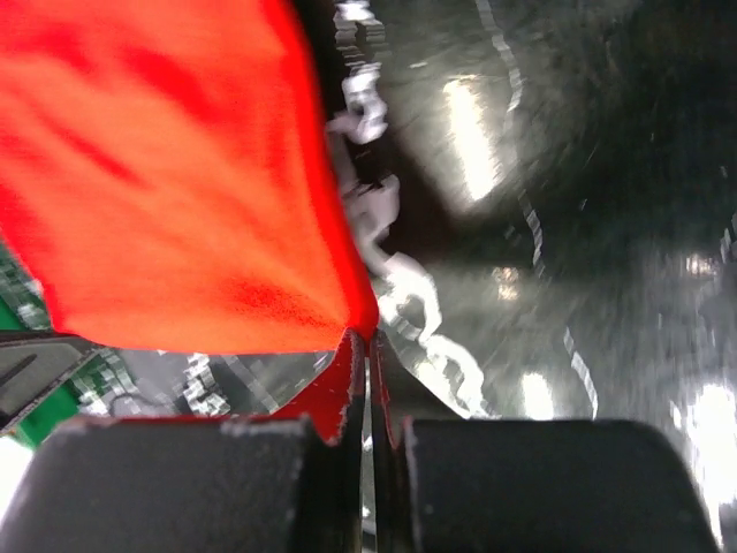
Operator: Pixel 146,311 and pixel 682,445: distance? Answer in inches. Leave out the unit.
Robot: 10.0
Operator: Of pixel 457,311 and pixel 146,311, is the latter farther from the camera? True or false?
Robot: True
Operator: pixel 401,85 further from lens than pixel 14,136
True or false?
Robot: False
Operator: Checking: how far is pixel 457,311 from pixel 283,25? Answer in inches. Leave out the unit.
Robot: 4.5
